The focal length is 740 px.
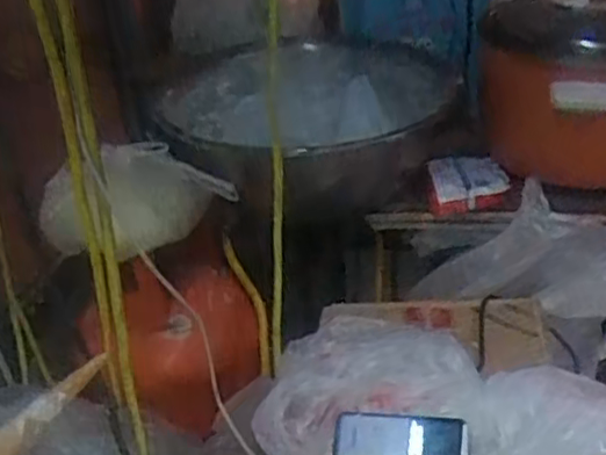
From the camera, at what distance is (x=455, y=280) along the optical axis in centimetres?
104.0

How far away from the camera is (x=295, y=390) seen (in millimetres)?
774

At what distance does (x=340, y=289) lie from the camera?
1.389 m

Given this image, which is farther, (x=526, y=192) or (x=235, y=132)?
(x=235, y=132)

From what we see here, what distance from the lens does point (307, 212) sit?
1.072m

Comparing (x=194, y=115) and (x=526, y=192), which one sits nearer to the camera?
(x=526, y=192)

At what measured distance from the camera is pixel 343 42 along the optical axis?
117.6 cm

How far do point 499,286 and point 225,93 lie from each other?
48.6 cm

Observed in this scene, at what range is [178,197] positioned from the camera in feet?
3.311

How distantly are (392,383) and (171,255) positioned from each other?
0.410m

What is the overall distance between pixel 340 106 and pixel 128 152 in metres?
0.400

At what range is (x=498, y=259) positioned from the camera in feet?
3.322

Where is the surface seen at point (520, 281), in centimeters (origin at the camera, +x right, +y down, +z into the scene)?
(29.0, 7.2, 97.6)

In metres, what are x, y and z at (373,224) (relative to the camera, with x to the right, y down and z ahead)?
(0.112, -0.005, 1.173)

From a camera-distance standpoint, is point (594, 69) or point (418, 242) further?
point (418, 242)

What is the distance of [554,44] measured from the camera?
1068 millimetres

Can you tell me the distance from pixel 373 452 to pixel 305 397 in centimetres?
10.4

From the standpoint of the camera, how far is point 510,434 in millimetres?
698

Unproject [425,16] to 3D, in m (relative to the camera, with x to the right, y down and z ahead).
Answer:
(0.170, -0.292, 1.035)

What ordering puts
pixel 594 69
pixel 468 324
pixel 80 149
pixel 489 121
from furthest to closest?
1. pixel 489 121
2. pixel 468 324
3. pixel 594 69
4. pixel 80 149

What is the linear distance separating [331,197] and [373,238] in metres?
0.239

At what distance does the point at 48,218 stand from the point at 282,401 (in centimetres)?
40.6

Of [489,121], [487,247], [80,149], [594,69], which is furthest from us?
[489,121]
